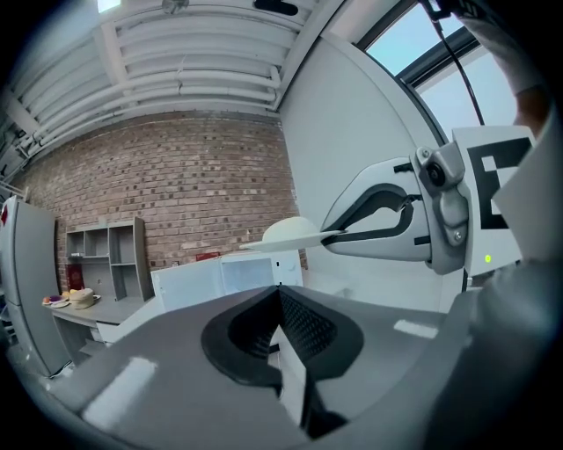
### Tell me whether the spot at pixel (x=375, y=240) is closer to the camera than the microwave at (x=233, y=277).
Yes

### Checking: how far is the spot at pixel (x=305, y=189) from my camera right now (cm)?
The spot at pixel (x=305, y=189) appears at a camera distance of 121.5 cm.

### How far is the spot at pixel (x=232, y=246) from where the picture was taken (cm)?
In this image, the depth of the spot at pixel (x=232, y=246) is roughly 99.5 cm.

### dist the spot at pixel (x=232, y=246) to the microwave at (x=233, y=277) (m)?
The Euclidean distance from the spot at pixel (x=232, y=246) to the microwave at (x=233, y=277) measures 0.332 m.

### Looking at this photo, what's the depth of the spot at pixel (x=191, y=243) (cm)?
The camera sees the spot at pixel (x=191, y=243) at a depth of 86.7 cm.

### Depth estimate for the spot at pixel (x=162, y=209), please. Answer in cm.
From where the picture was taken, the spot at pixel (x=162, y=209) is about 80.4 cm away.

